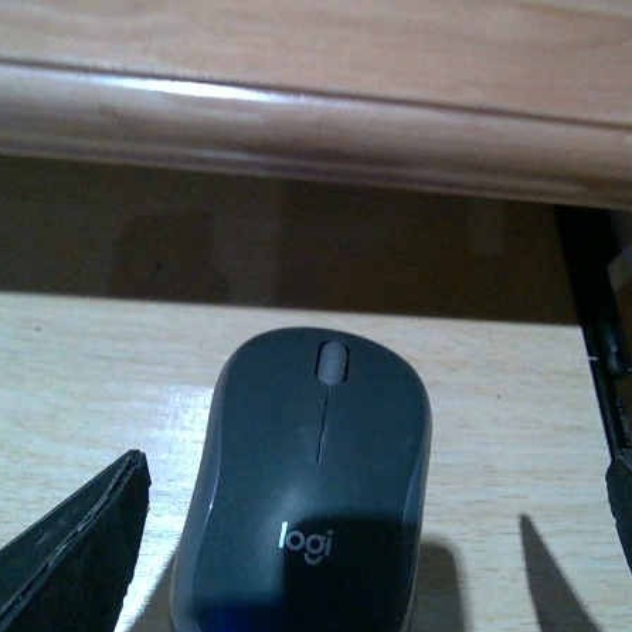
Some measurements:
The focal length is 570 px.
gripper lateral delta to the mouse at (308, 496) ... Left: 1.2 cm
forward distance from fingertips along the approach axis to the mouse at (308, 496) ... 0.8 cm
